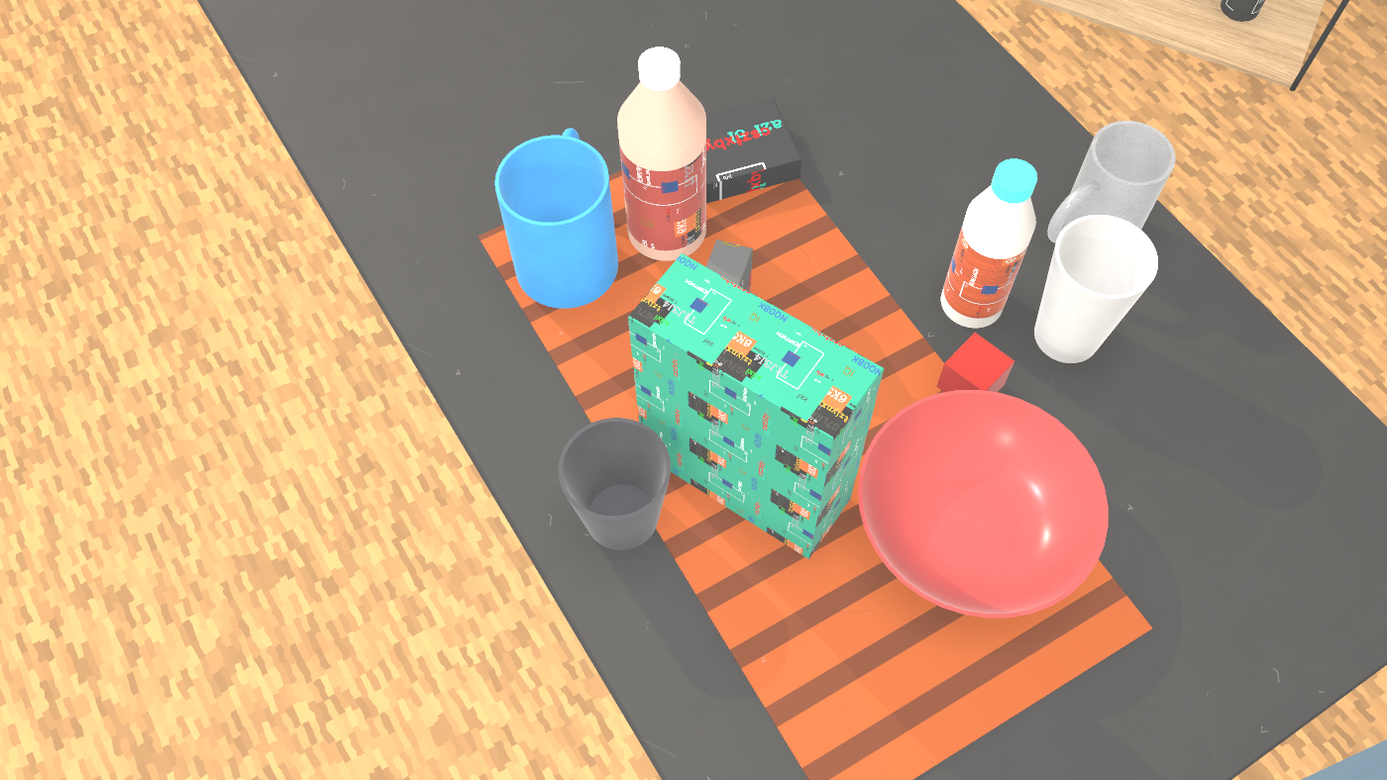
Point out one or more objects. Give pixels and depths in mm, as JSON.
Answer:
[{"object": "box", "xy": [751, 402], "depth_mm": 762}, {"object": "cup", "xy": [1098, 268], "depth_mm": 962}]

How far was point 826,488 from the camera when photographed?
0.807 meters

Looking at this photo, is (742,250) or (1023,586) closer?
(1023,586)

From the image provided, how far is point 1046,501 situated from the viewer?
0.916m

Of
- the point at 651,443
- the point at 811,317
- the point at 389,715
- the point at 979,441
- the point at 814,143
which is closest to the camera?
the point at 651,443

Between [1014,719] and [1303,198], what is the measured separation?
162.4 cm

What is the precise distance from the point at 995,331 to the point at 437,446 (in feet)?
3.691

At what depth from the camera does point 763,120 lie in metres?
1.075

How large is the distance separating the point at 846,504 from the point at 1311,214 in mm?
1566

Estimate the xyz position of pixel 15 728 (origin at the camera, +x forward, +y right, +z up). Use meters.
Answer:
(1.712, -0.946, -0.472)

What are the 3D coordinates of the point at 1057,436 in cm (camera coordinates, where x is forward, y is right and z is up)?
(90.9, 27.0, -3.4)

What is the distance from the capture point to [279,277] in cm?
207.0

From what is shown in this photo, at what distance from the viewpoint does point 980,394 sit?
91.9 centimetres

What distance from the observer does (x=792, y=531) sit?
2.905 feet

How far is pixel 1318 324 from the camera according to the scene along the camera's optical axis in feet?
6.582

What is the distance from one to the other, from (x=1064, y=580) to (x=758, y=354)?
289 mm

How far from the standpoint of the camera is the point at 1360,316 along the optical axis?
6.604ft

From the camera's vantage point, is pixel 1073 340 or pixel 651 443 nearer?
pixel 651 443
